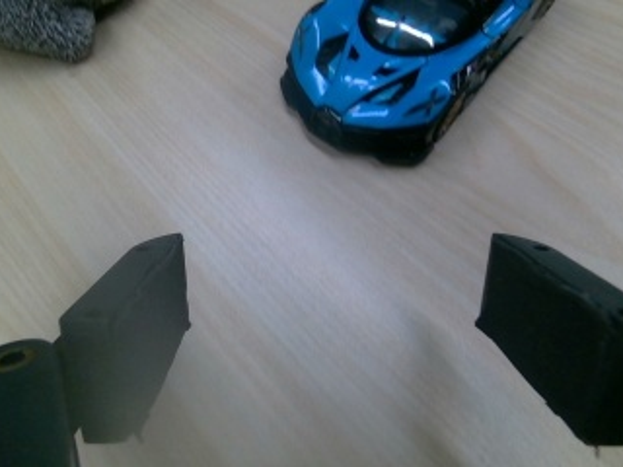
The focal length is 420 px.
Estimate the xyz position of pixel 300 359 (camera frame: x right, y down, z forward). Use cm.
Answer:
(-0.3, 3.7, 12.3)

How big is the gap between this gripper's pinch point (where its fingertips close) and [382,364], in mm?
37

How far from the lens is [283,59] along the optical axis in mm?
182

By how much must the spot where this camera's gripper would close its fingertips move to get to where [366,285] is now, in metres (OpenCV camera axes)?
(0.012, 0.010, 0.022)

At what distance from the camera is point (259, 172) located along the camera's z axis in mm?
154

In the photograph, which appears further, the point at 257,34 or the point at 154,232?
the point at 257,34

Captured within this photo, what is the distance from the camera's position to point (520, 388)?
0.396ft

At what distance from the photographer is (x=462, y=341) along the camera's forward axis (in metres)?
0.127

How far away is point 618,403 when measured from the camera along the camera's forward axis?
0.068 meters

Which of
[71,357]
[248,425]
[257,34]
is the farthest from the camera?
[257,34]

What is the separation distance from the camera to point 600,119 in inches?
6.58

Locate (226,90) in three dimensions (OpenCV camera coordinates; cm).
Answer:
(-3.5, -5.9, 17.3)

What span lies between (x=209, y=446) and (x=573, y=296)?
9.4 centimetres

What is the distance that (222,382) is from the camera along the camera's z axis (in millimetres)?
120

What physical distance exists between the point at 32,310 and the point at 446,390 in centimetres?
12.8

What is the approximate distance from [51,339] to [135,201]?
52mm

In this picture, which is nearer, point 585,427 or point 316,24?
point 585,427

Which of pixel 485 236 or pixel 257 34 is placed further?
pixel 257 34

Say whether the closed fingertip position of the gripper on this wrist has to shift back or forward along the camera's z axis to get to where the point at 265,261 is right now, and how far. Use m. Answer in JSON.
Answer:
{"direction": "forward", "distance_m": 0.025}

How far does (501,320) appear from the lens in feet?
0.300

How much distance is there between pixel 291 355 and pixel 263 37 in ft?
0.459

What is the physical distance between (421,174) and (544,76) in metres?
0.075

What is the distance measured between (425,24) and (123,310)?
0.140 metres

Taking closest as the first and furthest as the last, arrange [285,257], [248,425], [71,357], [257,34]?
[71,357]
[248,425]
[285,257]
[257,34]

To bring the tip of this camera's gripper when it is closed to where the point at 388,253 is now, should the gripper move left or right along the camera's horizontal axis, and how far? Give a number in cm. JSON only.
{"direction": "right", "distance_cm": 2.0}

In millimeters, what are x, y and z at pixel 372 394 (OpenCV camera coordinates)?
(17, 45, 119)

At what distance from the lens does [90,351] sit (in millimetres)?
62
